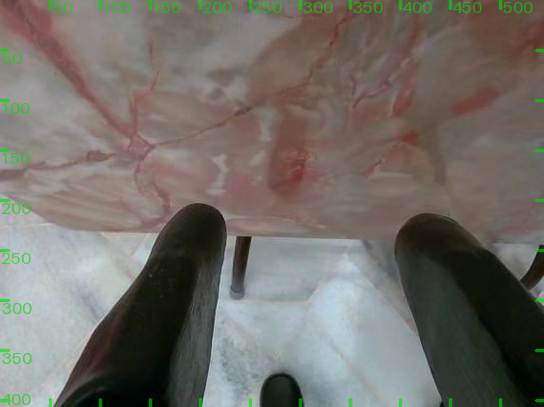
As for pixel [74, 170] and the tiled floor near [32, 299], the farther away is the tiled floor near [32, 299].
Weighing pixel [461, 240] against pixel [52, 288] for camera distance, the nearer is pixel [461, 240].
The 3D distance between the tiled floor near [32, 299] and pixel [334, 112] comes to 66 cm.
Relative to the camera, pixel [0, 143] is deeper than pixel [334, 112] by 4 cm.
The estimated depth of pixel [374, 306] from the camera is 64 cm.
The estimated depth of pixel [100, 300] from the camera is 65 cm.
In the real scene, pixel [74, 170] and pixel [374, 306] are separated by 52 cm, point to point.
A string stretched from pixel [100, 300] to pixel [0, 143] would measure 47 cm.
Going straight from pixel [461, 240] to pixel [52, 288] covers 72 cm.
